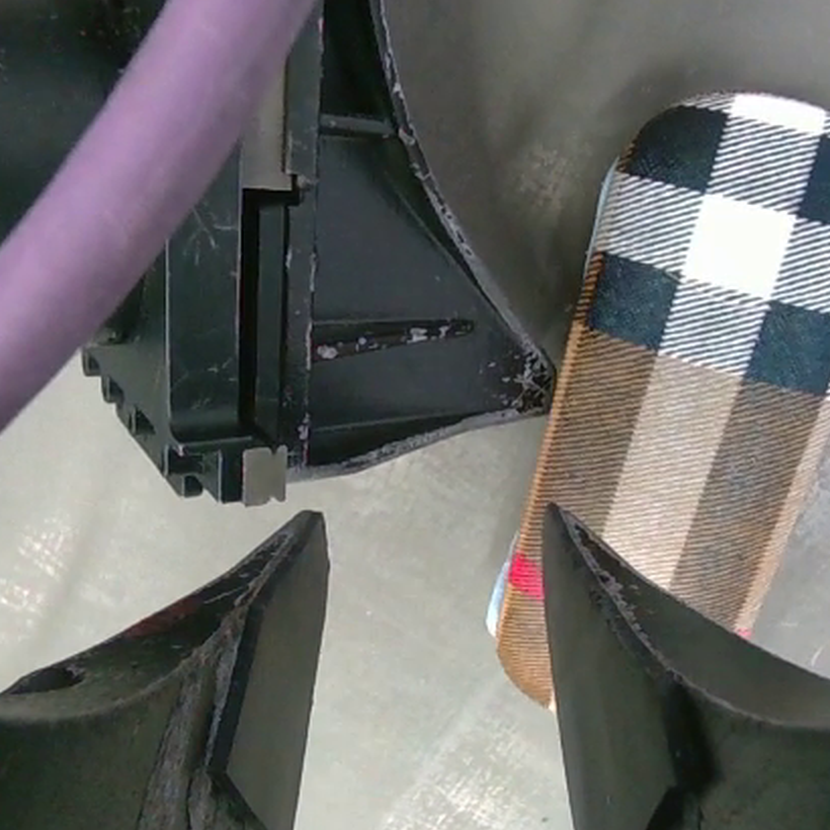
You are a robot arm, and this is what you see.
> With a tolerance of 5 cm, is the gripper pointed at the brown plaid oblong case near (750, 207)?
no
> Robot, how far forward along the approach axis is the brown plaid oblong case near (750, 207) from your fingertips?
62 mm
